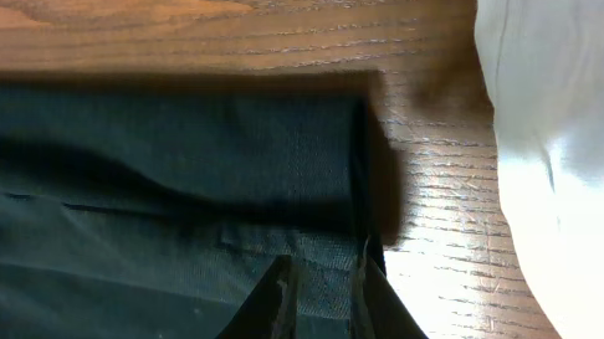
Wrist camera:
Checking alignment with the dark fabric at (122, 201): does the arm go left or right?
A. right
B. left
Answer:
B.
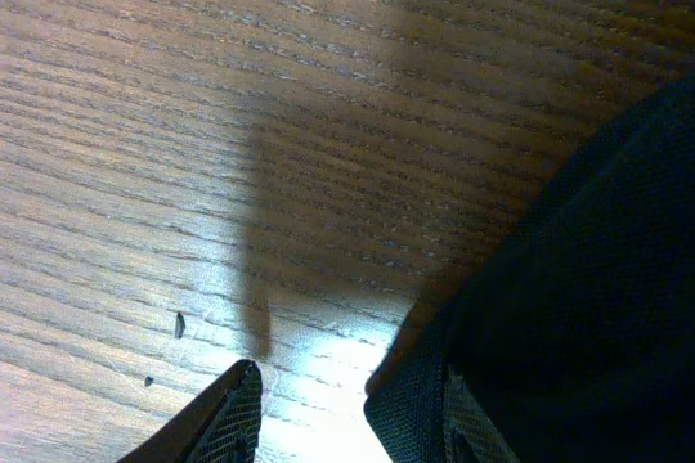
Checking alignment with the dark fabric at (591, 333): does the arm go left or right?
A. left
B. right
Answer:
B.
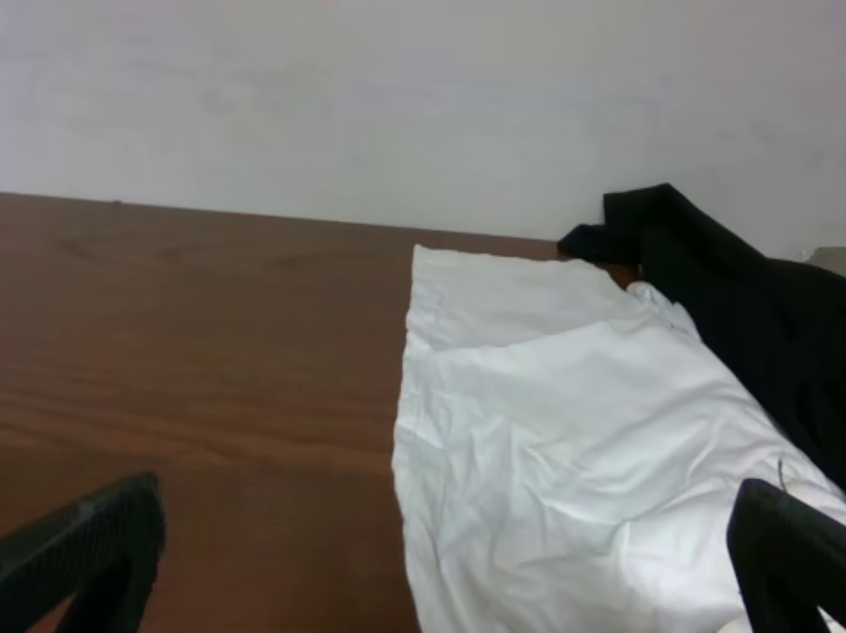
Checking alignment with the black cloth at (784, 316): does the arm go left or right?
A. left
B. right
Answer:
B.
